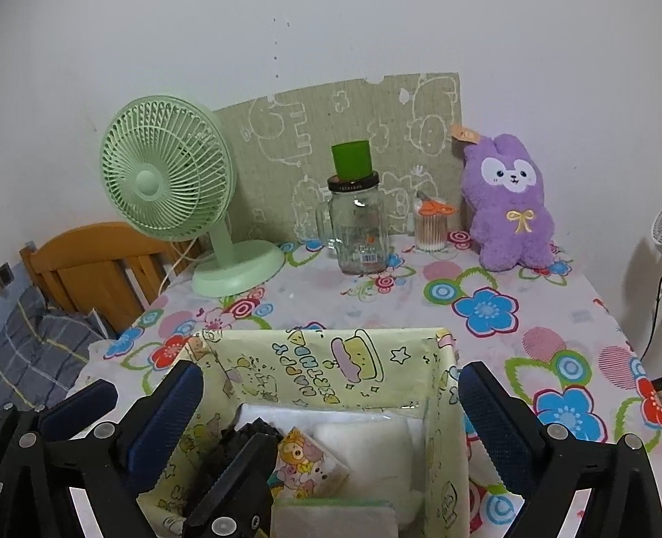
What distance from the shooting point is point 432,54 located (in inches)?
15.78

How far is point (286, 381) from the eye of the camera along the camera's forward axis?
0.234 metres

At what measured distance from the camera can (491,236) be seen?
0.398 m

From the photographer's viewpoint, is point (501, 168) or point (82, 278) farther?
point (82, 278)

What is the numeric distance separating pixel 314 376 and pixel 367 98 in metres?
0.437

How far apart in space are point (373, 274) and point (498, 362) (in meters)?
0.231

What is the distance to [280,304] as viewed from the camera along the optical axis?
0.432 meters

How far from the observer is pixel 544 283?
1.171ft

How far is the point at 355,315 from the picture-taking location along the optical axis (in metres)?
0.383

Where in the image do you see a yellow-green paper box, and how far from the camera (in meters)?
(311,363), 0.223 meters

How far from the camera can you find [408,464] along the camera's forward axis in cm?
18.5

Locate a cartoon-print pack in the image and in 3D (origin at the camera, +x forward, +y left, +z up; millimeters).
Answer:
[307, 466], at (173, 15, -126)

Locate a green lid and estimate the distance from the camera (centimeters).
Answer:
(352,161), 39.4 centimeters

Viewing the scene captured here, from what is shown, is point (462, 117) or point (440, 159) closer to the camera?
point (462, 117)

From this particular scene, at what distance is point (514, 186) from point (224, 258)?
1.553 ft

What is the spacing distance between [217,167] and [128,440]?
0.359 metres

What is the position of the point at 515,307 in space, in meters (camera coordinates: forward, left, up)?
(0.332, -0.224, -0.046)

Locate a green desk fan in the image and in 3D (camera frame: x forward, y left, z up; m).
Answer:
(169, 191), at (0.353, 0.205, 0.099)

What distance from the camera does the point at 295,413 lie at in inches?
9.78

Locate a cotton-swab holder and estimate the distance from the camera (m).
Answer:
(428, 227), 0.469 m

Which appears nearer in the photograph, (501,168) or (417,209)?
(501,168)

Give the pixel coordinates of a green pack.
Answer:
(332, 517)

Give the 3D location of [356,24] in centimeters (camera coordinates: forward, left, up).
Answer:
(39.5, -4.2, 39.6)
